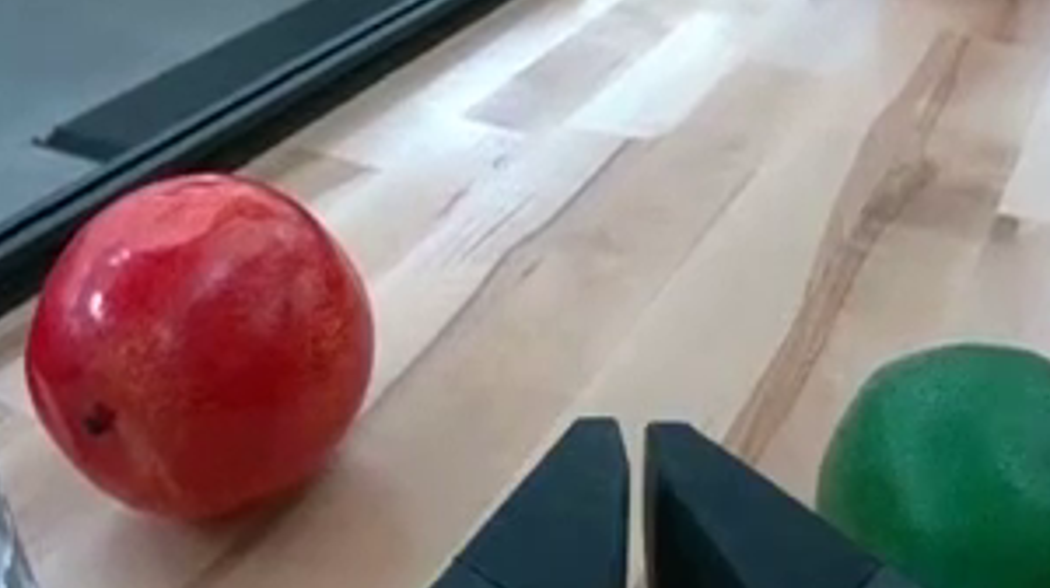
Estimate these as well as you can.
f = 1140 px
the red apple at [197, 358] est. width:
7.9 cm
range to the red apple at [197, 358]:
24.9 cm
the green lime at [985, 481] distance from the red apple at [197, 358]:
16.3 cm
